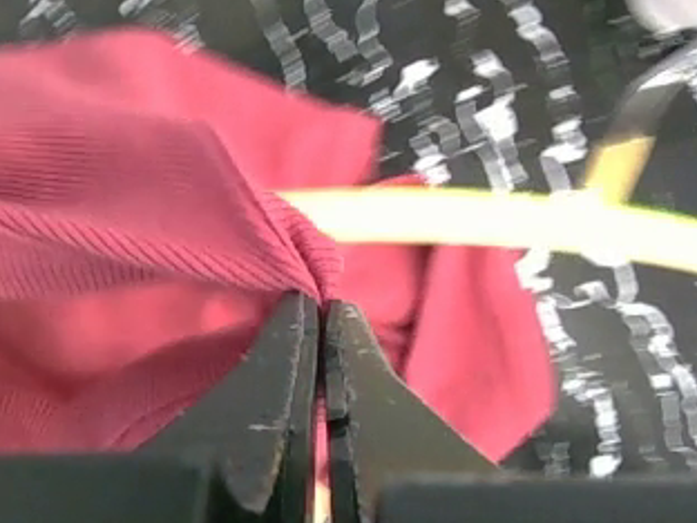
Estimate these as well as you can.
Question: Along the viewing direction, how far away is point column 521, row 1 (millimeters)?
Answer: approximately 456 millimeters

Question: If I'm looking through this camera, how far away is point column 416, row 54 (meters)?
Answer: approximately 0.426 meters

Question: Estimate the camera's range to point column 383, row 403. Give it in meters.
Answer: approximately 0.092 meters

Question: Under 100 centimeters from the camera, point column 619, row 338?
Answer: yes

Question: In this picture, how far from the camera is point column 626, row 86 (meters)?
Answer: approximately 0.473 meters

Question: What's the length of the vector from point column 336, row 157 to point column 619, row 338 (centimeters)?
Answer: approximately 17.6 centimeters

